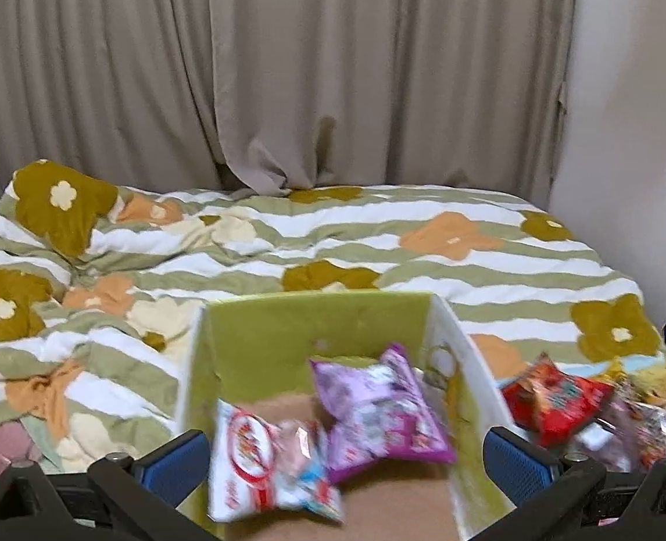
Input: How far does the camera sit from the purple packet @ (x=381, y=413)?
(a) 24.6 inches
(b) 14.8 inches
(c) 40.8 inches
(d) 67.9 inches
Output: b
Input: For this image, determine the depth of the point at (x=183, y=157).
(a) 32.0 inches
(b) 173.1 inches
(c) 56.2 inches
(d) 98.7 inches
Output: c
Input: Kindly provide the distance between the purple packet @ (x=381, y=413) and the point at (x=660, y=278).
(a) 12.1 inches
(b) 45.7 inches
(c) 6.2 inches
(d) 23.5 inches
Output: b
